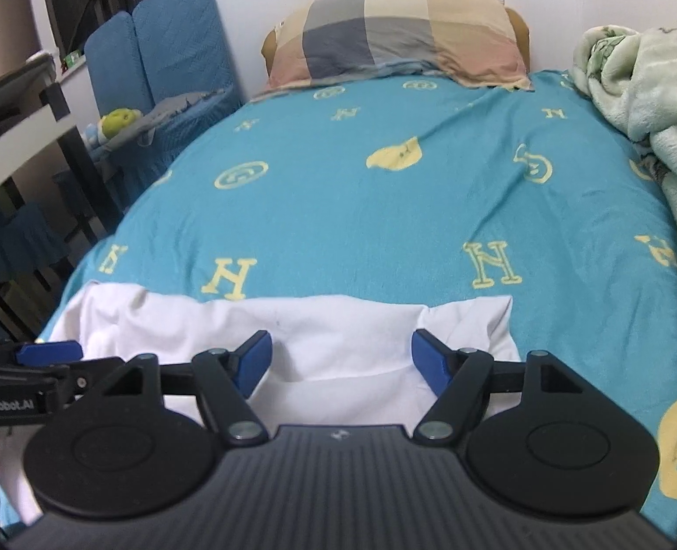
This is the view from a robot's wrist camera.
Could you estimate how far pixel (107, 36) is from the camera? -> Roughly 79.3 cm from the viewpoint.
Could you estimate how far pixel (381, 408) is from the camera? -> Roughly 12.9 cm from the viewpoint.
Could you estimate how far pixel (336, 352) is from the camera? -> Roughly 14.5 cm from the viewpoint.
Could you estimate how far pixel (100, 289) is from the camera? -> Roughly 21.2 cm from the viewpoint.
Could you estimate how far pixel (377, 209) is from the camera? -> Roughly 28.4 cm from the viewpoint.
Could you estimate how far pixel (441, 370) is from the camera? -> Roughly 10.7 cm from the viewpoint.
